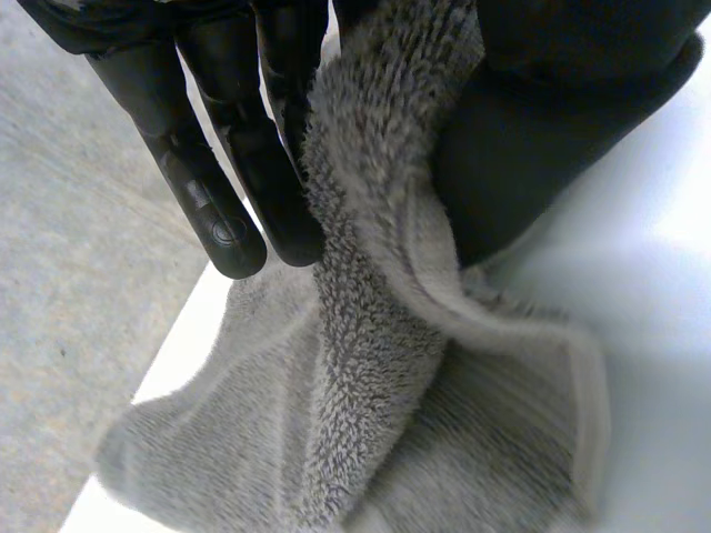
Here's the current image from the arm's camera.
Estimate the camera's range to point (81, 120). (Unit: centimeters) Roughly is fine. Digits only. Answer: 55
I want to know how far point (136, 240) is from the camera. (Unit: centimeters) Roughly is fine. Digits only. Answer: 58
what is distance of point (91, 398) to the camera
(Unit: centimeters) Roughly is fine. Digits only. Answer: 54
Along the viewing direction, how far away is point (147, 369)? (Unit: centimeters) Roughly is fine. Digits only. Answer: 58
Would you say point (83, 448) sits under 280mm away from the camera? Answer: No.
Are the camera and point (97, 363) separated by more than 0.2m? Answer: Yes.
